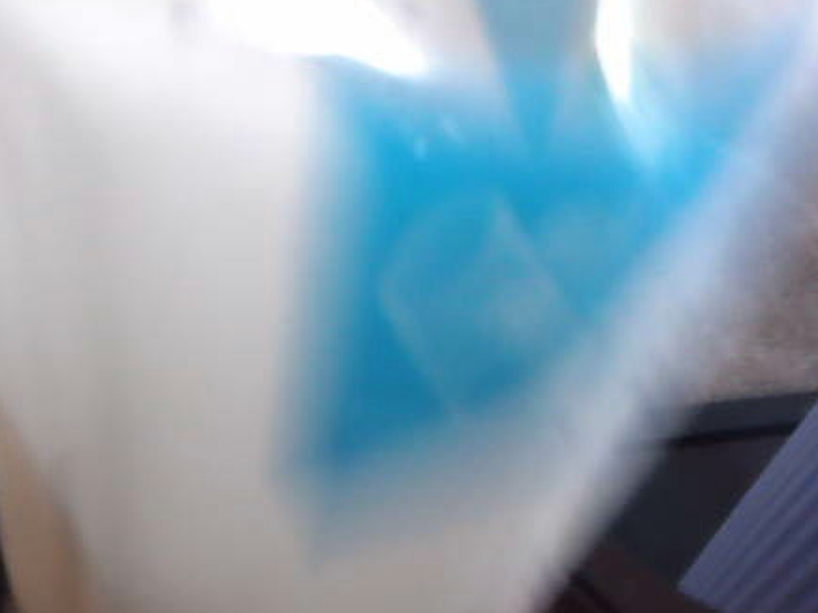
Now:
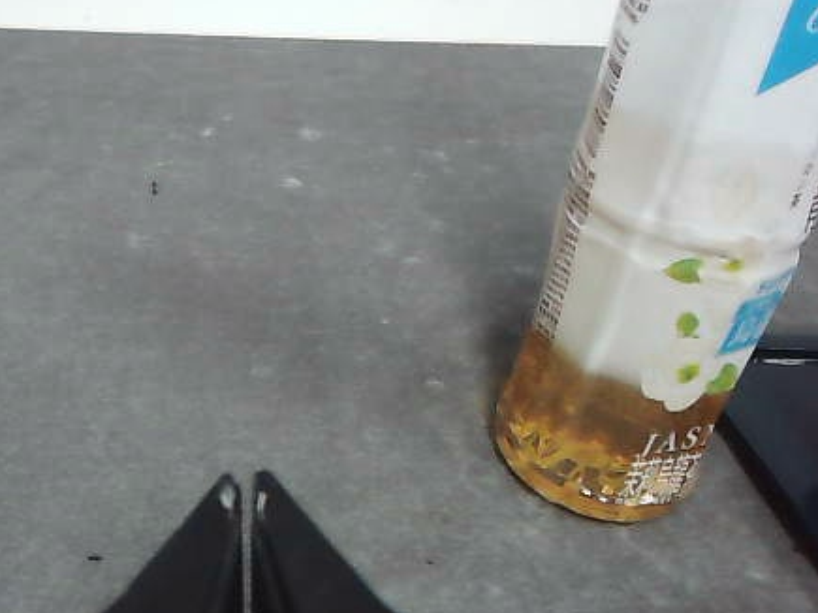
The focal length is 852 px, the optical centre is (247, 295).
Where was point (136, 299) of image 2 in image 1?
out of view
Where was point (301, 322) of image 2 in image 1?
out of view
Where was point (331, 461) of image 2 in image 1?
out of view
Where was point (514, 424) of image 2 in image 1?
out of view
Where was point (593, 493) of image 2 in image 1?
out of view
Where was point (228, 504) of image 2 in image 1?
on the gripper
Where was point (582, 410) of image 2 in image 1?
out of view
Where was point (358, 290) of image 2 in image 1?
out of view
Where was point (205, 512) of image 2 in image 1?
on the gripper
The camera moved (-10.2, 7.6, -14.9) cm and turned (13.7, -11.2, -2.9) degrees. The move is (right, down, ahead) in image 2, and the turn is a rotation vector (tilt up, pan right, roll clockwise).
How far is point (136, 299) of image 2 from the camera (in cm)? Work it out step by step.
Same point in image 1: out of view, so can't triangulate
Depth: about 36.7 cm
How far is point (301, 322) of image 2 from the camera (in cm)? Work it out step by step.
Same point in image 1: out of view, so can't triangulate
Depth: about 35.9 cm
